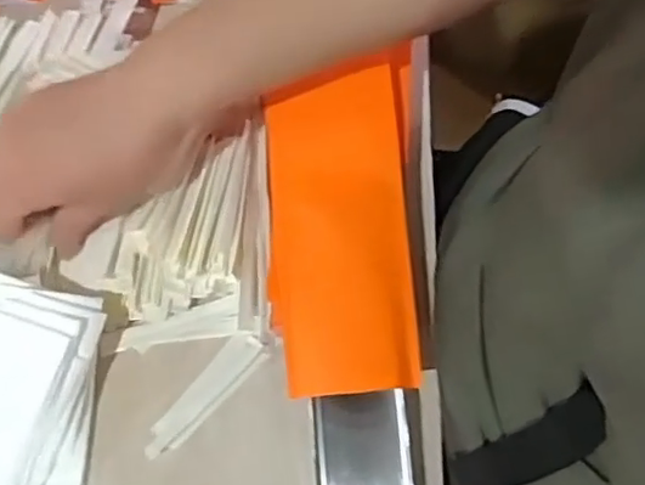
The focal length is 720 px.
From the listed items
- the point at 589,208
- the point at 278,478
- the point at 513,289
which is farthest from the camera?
the point at 278,478

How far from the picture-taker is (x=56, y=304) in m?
0.414

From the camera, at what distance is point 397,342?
1.377 feet

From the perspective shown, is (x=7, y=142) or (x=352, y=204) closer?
(x=7, y=142)

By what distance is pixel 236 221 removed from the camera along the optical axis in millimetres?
460

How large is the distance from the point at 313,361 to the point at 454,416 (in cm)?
9.2

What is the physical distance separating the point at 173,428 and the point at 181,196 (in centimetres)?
14.2

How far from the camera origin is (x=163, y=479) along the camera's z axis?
0.431m

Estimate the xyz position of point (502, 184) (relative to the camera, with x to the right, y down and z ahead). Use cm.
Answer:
(10.5, -3.4, 41.6)

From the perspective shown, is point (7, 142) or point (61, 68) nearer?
point (7, 142)

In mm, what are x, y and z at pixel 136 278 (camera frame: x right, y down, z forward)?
(-114, 22, 444)

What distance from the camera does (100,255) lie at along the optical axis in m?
0.446

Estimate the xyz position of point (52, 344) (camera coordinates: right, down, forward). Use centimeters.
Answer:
(-15.1, 5.7, 40.8)

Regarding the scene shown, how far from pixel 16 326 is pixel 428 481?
0.253 metres

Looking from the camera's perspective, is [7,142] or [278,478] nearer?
[7,142]

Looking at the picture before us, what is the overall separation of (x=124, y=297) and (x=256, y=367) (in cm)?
9.2

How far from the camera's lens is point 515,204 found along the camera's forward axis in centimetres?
38.2

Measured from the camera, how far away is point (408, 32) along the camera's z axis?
390 millimetres

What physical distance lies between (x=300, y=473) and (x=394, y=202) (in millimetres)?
175

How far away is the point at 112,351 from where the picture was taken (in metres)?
0.450

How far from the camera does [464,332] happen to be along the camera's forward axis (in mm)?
426

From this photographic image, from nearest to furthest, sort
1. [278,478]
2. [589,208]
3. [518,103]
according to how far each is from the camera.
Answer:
[589,208]
[278,478]
[518,103]

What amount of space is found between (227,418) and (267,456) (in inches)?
1.33
